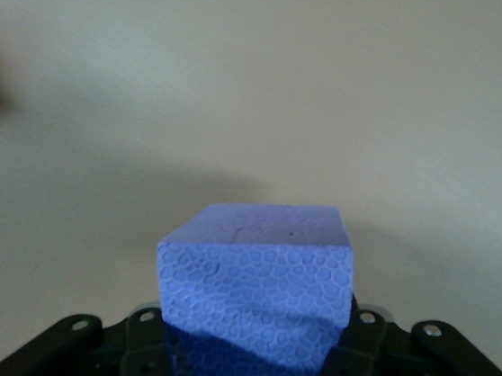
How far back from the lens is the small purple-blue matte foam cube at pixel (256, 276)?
Maybe 0.107 meters.
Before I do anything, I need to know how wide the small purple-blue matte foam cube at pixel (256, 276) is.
0.060 meters
